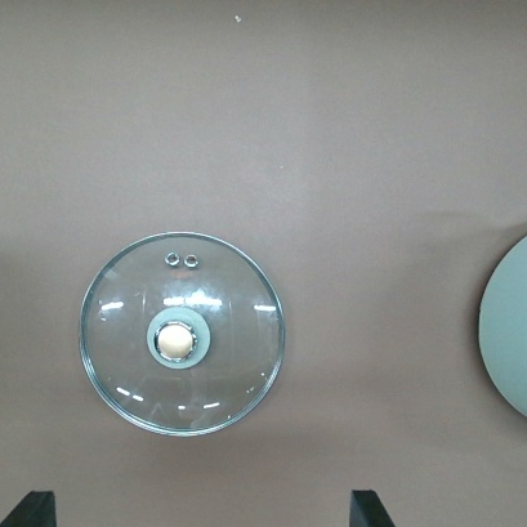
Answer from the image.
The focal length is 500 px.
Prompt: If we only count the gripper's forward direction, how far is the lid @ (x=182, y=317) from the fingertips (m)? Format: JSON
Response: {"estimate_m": 0.392}

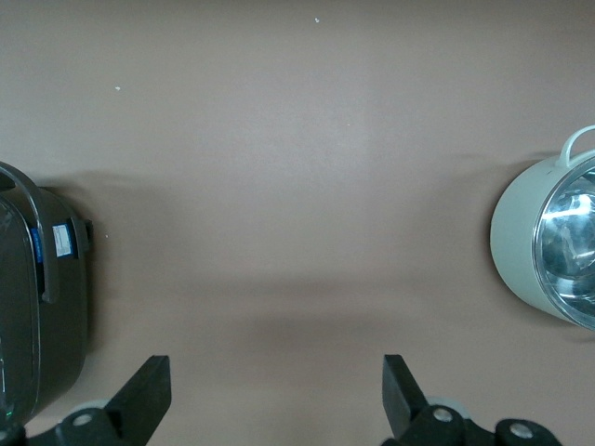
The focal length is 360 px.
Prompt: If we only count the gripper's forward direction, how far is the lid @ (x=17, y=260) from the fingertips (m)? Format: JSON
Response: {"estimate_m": 0.285}

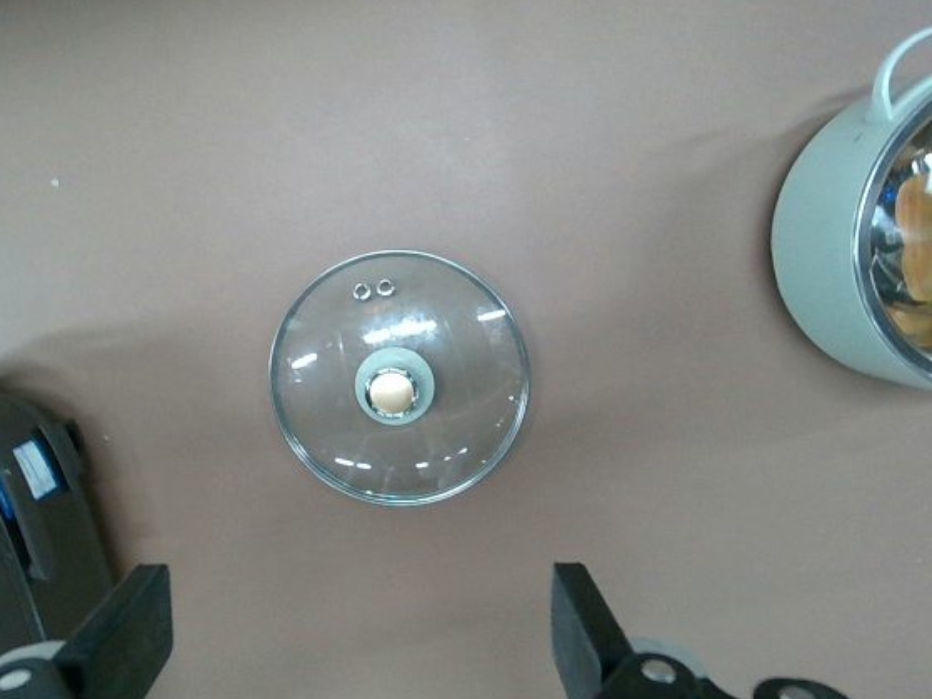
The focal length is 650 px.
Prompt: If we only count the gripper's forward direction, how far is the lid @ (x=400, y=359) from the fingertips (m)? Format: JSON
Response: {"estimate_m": 0.403}

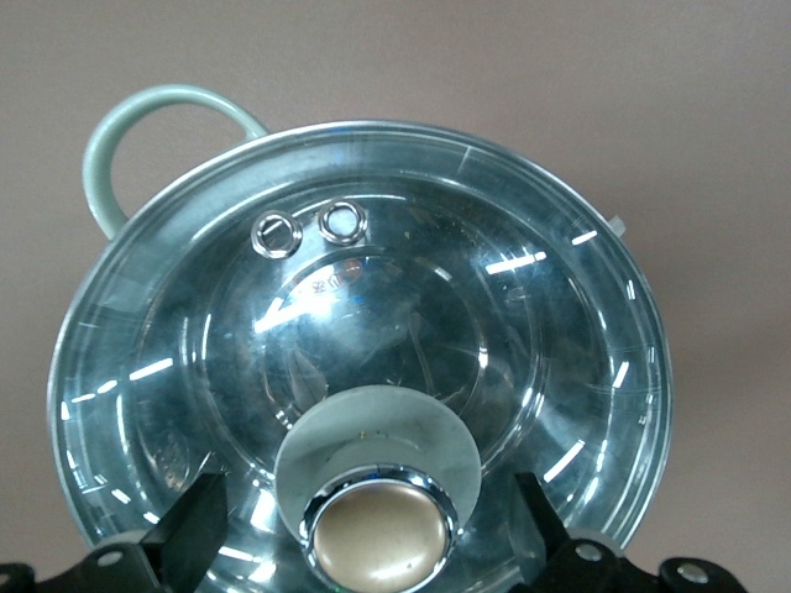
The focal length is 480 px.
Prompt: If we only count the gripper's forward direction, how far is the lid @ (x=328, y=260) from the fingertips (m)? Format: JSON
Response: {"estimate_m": 0.012}

